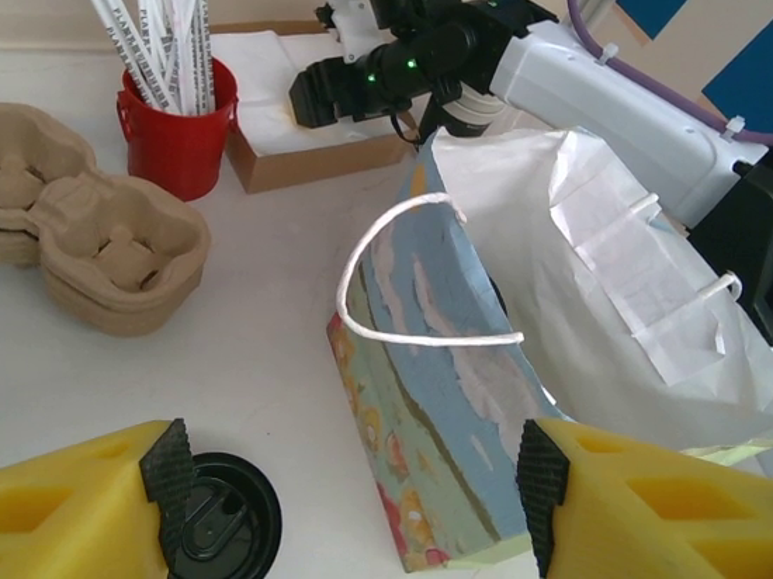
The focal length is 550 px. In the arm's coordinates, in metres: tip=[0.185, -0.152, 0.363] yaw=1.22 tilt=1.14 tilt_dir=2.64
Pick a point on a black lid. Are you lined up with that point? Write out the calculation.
Black lid: at (208, 523)
Spot straight below the gripper: below the image
Error right in the image ~ 0.002 m
Error up in the image ~ 0.047 m
Image right, in the arm's axes = (cos(yaw), sin(yaw)) = (cos(1.22), sin(1.22)) = (0.344, 0.939)
Image up, in the arm's axes = (-sin(yaw), cos(yaw)) = (-0.939, 0.344)
Move = error right * image right + error up * image up = 0.002 * (0.344, 0.939) + 0.047 * (-0.939, 0.344) = (-0.043, 0.018) m
New position = tip + move = (0.185, -0.152) + (-0.043, 0.018) = (0.142, -0.134) m
Length of the move = sqrt((-0.043)**2 + 0.018**2) = 0.047 m
Lined up (within 0.02 m)? 0.047 >= 0.02, so no
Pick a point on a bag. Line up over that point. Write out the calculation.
Bag: at (456, 368)
Spot straight below the gripper: below the image
Error right in the image ~ 0.108 m
Error up in the image ~ 0.099 m
Image right, in the arm's axes = (cos(yaw), sin(yaw)) = (cos(1.22), sin(1.22)) = (0.344, 0.939)
Image up, in the arm's axes = (-sin(yaw), cos(yaw)) = (-0.939, 0.344)
Move = error right * image right + error up * image up = 0.108 * (0.344, 0.939) + 0.099 * (-0.939, 0.344) = (-0.056, 0.135) m
New position = tip + move = (0.185, -0.152) + (-0.056, 0.135) = (0.129, -0.017) m
Length of the move = sqrt((-0.056)**2 + 0.135**2) = 0.146 m
Lined up to begin with (within 0.02 m)? 0.146 >= 0.02, so no
